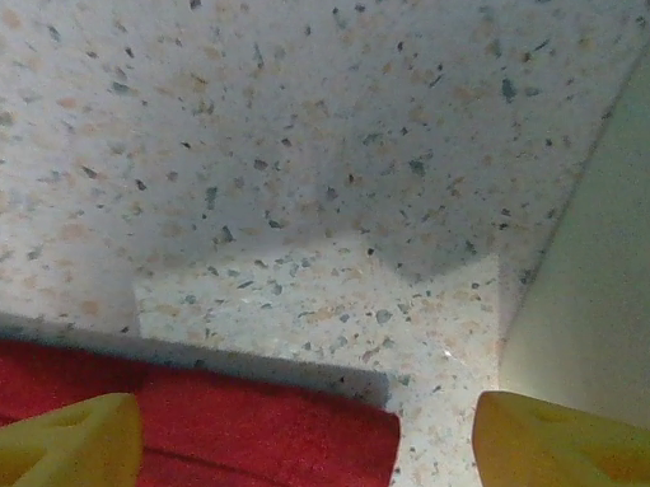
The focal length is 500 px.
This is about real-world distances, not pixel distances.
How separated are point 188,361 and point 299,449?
0.107ft

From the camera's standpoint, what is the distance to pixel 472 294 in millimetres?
121

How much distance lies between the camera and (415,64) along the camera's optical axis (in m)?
0.105

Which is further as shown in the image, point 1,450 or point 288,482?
point 288,482

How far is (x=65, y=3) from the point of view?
0.287 feet

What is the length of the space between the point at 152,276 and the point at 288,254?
2.9 cm

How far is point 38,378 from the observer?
99 millimetres

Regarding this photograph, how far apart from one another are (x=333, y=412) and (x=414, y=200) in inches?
2.01

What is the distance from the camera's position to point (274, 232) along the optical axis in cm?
10.7

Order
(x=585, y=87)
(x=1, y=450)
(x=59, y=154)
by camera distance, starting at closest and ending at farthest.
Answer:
(x=1, y=450)
(x=59, y=154)
(x=585, y=87)

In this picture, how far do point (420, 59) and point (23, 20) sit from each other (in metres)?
0.077

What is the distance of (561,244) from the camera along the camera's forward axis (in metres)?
0.116

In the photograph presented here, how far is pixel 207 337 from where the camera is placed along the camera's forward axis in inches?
4.29

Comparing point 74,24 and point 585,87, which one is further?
point 585,87

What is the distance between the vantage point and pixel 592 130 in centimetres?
11.7

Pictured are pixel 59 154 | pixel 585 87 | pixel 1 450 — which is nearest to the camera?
pixel 1 450

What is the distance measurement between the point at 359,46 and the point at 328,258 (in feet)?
0.148

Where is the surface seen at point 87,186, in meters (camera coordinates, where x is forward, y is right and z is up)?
(0.096, -0.047, 0.011)

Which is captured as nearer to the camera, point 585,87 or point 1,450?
point 1,450

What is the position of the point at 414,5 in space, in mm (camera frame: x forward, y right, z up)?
(102, 18, 49)

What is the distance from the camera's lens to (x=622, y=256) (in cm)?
9.7

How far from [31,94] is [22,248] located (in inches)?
1.18

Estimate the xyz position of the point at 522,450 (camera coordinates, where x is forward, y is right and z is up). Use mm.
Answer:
(77, 30, -31)
